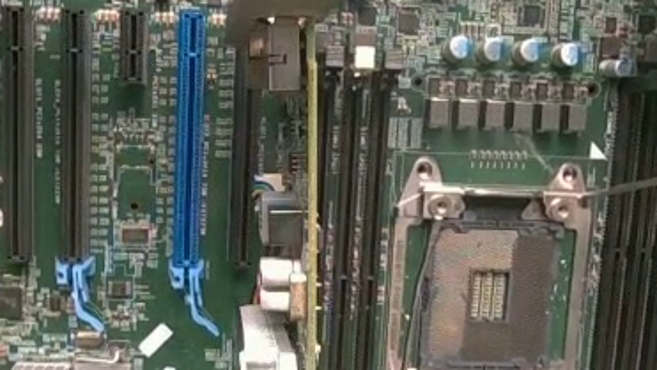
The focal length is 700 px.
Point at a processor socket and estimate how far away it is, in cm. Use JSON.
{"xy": [494, 278], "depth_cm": 26.5}
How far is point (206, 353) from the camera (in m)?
0.27
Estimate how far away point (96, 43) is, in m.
0.25
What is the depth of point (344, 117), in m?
0.25
